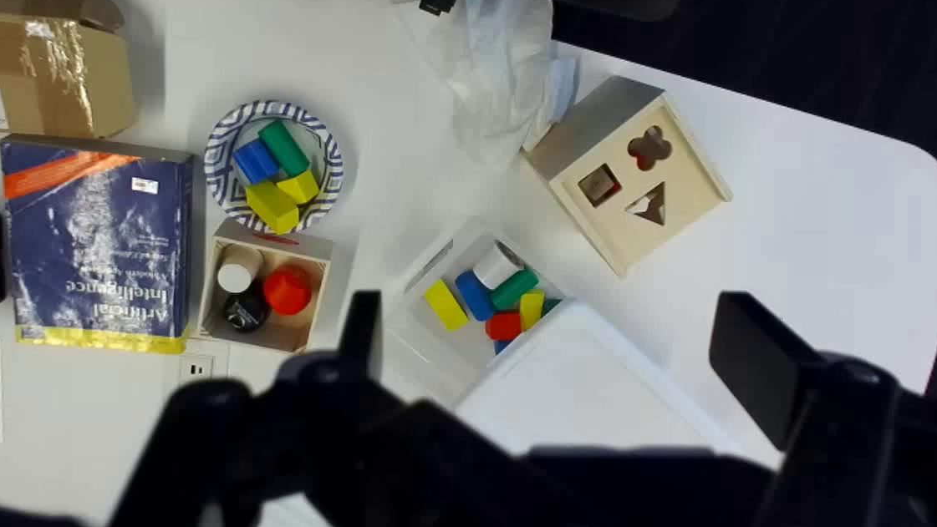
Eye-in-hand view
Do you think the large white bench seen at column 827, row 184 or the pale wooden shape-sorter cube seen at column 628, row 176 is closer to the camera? pale wooden shape-sorter cube
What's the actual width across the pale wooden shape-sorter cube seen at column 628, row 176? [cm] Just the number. 14
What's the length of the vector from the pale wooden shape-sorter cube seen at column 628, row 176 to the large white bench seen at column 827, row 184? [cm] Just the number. 33
